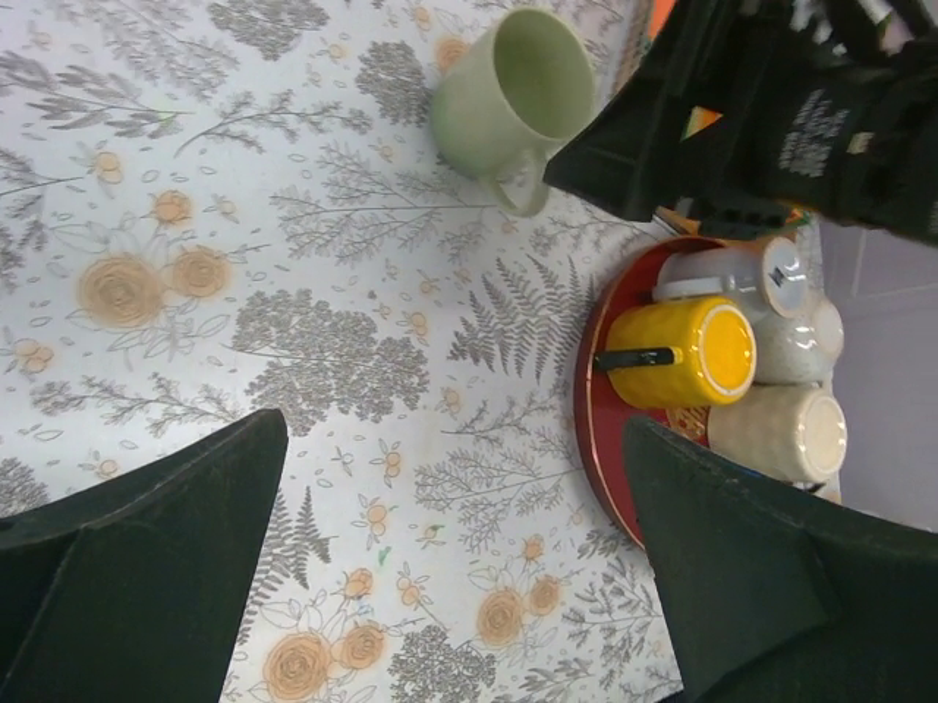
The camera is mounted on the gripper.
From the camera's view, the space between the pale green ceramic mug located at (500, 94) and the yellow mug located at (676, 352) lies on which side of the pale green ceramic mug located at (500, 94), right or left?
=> Right
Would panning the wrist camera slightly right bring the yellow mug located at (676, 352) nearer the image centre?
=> Yes
